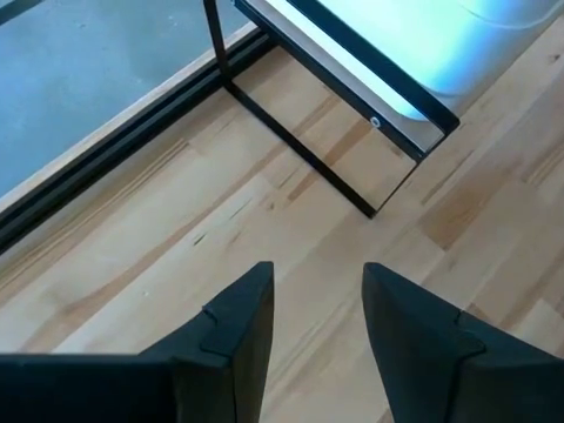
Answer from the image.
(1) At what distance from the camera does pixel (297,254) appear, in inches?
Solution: 13.5 inches
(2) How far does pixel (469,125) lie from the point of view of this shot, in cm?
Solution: 40.1 centimeters
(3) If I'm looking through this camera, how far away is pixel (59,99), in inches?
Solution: 55.3 inches
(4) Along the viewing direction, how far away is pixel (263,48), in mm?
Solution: 408 millimeters
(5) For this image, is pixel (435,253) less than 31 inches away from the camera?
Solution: yes
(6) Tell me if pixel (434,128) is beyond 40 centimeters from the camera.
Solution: no
